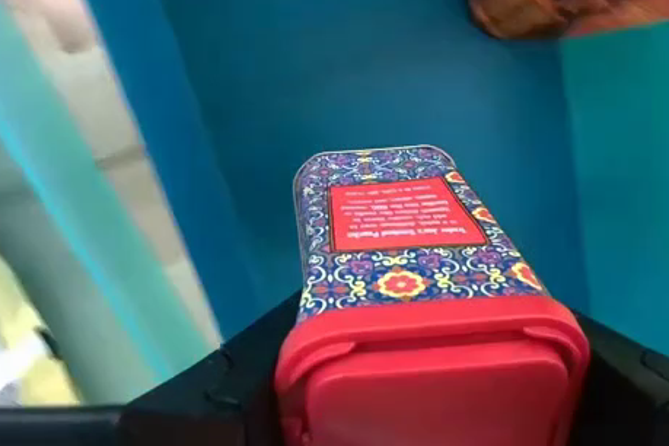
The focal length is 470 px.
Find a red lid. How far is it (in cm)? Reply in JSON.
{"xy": [427, 386], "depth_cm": 6.4}
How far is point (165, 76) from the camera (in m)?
0.18
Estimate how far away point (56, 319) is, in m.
0.19
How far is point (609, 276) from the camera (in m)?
0.24
